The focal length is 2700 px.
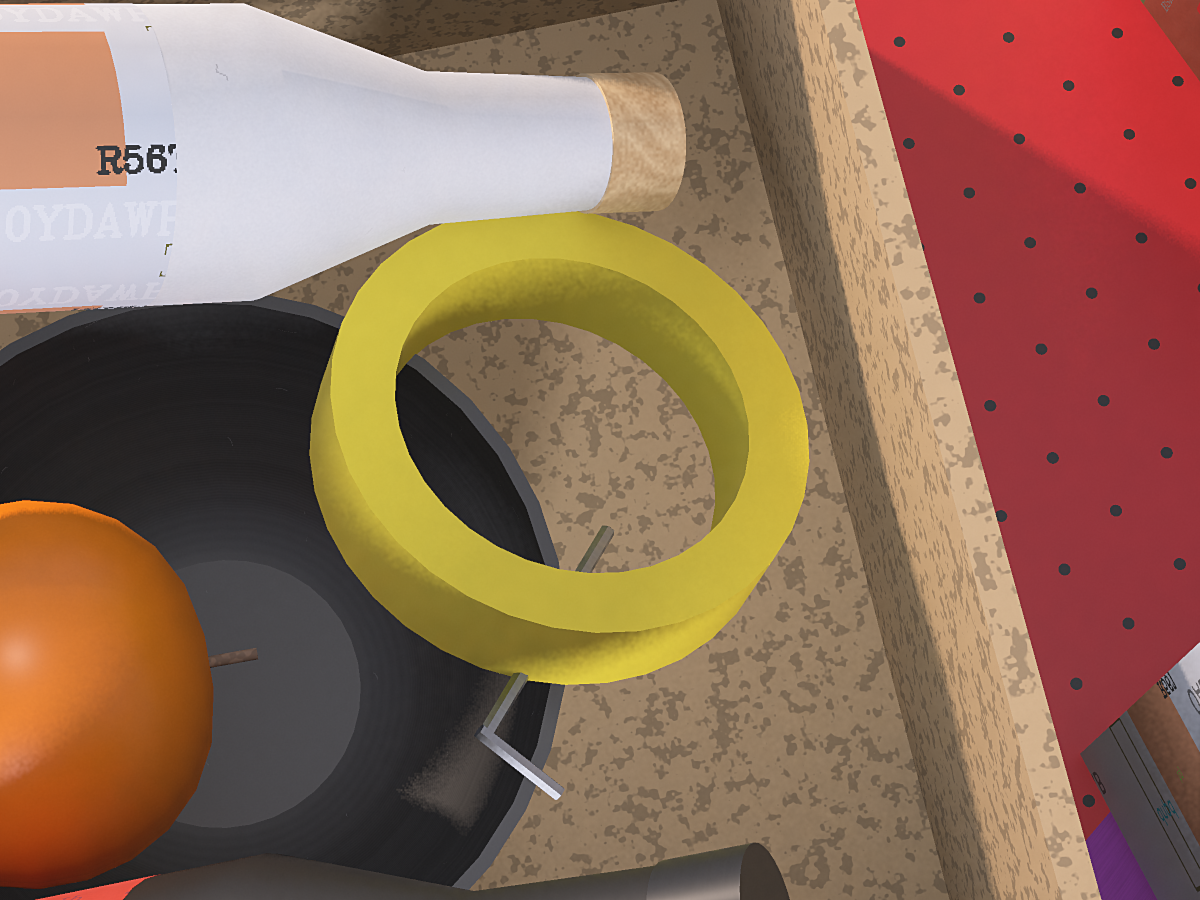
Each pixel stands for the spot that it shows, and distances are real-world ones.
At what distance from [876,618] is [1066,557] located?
0.048 meters

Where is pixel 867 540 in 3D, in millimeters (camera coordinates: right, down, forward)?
(61, 21, 620)

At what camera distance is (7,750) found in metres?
0.523

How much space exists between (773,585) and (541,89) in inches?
5.38

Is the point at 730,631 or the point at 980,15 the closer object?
the point at 730,631

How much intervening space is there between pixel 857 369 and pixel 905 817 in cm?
10.6

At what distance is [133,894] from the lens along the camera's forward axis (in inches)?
19.44

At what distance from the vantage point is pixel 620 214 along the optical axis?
2.155ft

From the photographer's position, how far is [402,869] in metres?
0.588

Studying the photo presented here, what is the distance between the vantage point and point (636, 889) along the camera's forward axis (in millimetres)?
464

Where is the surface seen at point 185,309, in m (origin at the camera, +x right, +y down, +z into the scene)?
(-0.090, -0.031, 0.589)

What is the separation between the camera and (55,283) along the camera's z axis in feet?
1.693

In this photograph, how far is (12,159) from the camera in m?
0.499

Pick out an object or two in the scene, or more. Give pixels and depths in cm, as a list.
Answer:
- bottle (279,152): 52.0 cm

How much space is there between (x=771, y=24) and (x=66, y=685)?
0.215 m

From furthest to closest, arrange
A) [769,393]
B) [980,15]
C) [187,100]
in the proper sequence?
[980,15]
[769,393]
[187,100]

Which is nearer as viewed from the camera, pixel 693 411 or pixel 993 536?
pixel 993 536

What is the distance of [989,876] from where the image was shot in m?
0.559
